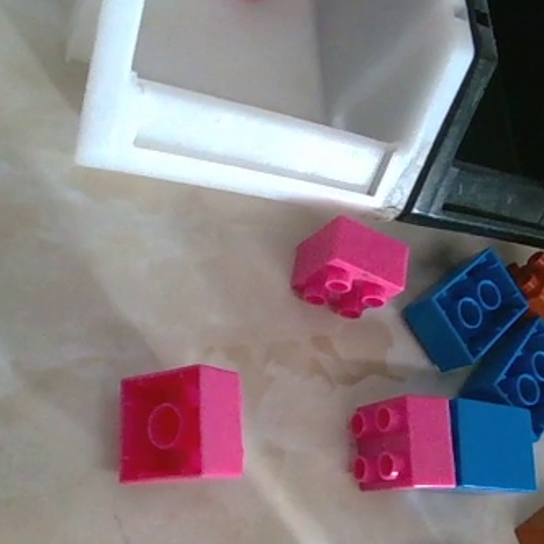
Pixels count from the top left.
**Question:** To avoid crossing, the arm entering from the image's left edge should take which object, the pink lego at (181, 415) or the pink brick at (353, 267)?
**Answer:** the pink lego

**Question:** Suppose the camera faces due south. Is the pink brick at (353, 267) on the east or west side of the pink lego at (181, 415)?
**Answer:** west

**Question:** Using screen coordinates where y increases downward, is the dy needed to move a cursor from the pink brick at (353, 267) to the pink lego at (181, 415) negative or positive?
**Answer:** positive

